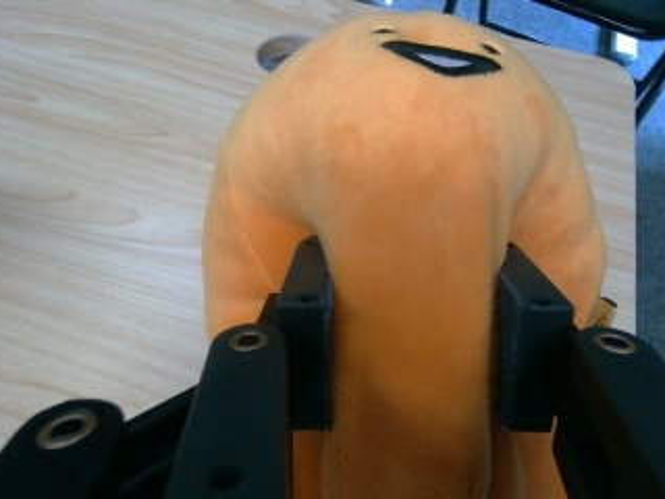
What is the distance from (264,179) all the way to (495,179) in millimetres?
47

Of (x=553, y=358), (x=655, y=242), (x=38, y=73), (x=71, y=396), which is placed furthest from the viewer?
(x=655, y=242)

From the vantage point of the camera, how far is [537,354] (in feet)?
0.251

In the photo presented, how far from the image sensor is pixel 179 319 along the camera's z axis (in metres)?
0.227

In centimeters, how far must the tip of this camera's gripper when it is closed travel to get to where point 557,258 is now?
4.3

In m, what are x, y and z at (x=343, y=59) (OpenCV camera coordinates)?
(0.002, -0.039, 0.092)

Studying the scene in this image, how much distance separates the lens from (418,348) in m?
0.085

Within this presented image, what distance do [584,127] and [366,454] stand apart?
292 millimetres

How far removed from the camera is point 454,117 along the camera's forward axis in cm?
8.4

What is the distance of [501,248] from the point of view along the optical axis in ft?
0.293

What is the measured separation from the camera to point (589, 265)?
4.65 inches

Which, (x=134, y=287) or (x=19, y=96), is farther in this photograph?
(x=19, y=96)

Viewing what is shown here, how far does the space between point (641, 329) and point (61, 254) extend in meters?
0.964

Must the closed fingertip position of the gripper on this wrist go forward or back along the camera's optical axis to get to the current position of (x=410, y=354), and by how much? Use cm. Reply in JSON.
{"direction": "back", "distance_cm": 2.6}

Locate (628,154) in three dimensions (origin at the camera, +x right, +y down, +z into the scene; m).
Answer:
(0.194, -0.062, 0.283)

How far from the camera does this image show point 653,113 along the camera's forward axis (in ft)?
3.766

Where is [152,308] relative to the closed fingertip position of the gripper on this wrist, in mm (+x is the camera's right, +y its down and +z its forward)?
(-105, 21, 119)

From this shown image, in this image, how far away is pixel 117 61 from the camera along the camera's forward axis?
1.088 feet

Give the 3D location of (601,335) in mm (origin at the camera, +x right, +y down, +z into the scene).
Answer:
(44, 14, 70)

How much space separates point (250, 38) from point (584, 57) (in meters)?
0.257

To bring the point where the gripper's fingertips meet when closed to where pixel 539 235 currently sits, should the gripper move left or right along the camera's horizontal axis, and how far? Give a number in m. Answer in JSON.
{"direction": "right", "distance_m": 0.036}

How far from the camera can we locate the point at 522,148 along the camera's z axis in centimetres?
9.2

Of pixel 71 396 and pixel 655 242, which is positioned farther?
pixel 655 242

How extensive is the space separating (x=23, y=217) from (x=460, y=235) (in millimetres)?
265

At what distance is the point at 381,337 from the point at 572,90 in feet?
1.025

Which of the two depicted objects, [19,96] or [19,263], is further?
[19,96]

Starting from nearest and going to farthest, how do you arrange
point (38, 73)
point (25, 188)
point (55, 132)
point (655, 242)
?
point (25, 188), point (55, 132), point (38, 73), point (655, 242)
